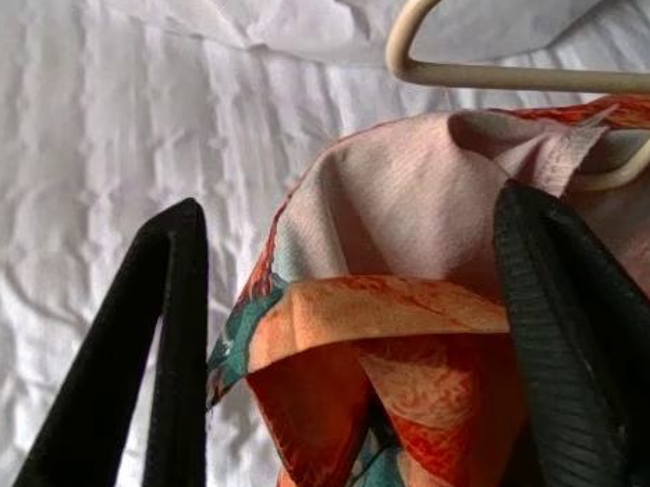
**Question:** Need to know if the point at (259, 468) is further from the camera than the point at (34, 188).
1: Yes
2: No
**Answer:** 2

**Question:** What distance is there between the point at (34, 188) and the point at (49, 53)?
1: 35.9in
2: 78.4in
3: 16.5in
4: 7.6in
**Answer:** 4

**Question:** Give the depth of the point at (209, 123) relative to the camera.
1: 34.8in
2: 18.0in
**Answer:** 1

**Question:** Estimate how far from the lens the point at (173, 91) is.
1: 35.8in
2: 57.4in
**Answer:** 1

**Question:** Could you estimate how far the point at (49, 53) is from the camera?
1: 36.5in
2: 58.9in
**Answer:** 1

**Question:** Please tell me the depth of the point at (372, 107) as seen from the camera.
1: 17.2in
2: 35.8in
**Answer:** 2

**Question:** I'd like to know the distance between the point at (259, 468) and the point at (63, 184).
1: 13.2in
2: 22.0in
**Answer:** 1

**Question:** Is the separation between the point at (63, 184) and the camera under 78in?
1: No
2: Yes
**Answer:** 2

